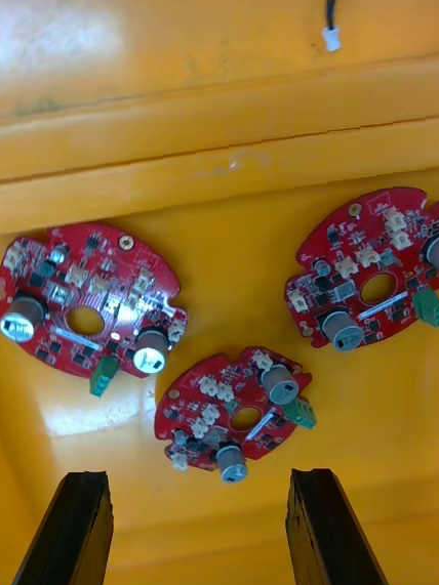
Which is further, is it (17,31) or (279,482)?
(279,482)

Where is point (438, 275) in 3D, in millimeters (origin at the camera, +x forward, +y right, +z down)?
(214, 114, -9)

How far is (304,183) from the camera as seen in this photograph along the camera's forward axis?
0.129 metres

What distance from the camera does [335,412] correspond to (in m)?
0.255

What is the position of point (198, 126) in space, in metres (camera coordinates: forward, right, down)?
(0.118, -0.006, -0.049)

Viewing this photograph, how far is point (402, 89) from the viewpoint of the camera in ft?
0.397

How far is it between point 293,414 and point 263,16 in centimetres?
19.3

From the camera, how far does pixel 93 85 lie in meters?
0.166

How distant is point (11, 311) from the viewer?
179 mm

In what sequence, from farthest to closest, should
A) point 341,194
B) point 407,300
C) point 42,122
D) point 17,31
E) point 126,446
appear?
1. point 126,446
2. point 407,300
3. point 341,194
4. point 17,31
5. point 42,122

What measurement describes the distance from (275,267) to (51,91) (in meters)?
0.129

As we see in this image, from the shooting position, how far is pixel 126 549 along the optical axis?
0.285 m

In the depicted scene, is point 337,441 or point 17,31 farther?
point 337,441

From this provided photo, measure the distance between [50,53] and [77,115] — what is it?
0.071 meters

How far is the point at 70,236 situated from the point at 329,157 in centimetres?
11.4

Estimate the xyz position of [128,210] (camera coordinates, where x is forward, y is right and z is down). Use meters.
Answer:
(0.124, -0.028, -0.025)

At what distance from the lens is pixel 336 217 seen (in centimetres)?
18.6

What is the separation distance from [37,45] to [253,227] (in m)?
0.120

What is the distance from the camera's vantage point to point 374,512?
0.984 ft

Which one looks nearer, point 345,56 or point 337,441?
point 345,56

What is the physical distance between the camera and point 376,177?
0.639 ft

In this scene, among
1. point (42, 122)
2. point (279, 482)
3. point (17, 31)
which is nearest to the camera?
point (42, 122)

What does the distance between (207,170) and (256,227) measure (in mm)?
79
